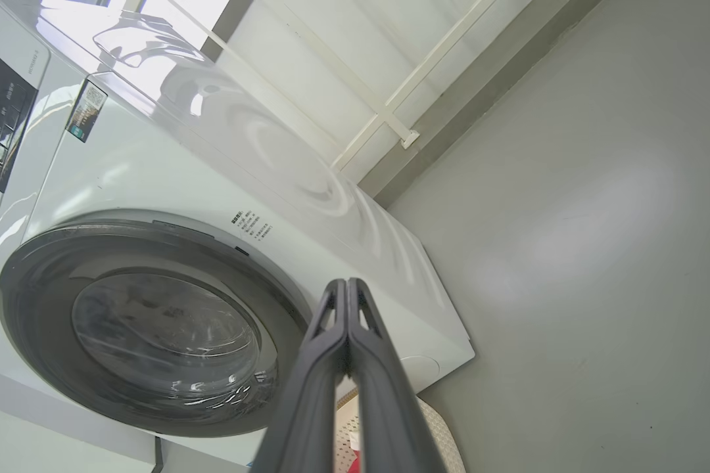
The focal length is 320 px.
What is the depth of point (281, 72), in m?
1.160
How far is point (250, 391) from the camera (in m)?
0.559
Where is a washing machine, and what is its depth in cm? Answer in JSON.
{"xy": [148, 227], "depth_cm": 37.9}
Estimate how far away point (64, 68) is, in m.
0.314
